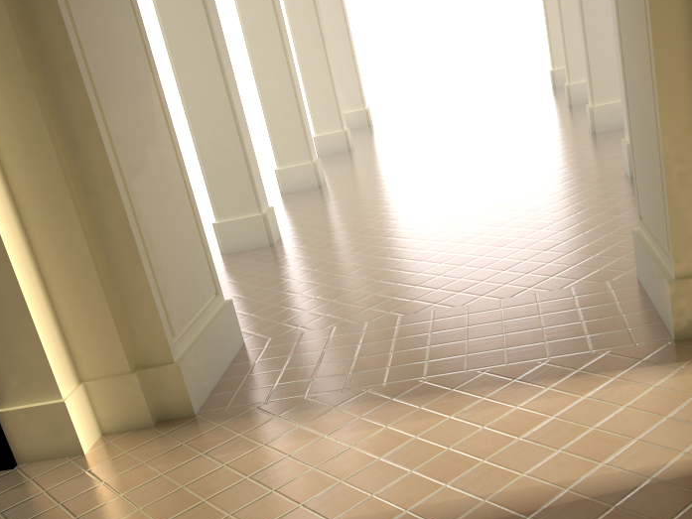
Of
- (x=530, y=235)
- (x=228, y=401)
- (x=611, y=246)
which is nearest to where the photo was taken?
(x=228, y=401)

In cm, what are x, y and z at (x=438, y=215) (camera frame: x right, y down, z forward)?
(117, -55, 1108)

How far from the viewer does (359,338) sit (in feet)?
24.0

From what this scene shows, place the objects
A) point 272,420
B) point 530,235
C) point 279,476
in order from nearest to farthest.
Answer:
1. point 279,476
2. point 272,420
3. point 530,235

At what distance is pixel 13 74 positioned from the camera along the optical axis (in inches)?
233

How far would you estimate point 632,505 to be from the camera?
4.08 m

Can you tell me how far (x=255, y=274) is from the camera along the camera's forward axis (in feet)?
33.7

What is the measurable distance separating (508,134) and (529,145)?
1.67 m

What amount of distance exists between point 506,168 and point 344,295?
212 inches

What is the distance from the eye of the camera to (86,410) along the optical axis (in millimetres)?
6411

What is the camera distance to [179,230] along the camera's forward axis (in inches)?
278

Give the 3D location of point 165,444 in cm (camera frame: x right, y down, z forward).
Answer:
(-127, 130, 611)

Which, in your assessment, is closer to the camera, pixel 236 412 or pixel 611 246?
pixel 236 412

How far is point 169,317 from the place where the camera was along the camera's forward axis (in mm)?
6524

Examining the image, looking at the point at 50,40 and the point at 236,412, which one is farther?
the point at 236,412

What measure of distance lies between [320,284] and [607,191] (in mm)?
3734

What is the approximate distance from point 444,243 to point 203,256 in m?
3.20

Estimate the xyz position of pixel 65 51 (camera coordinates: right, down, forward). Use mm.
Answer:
(-1808, -1331, 5921)

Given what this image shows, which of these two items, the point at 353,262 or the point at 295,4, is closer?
the point at 353,262

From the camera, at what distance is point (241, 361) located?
742 cm

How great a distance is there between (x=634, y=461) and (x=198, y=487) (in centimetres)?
263

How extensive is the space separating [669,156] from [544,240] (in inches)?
134

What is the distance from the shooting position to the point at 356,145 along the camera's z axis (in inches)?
764
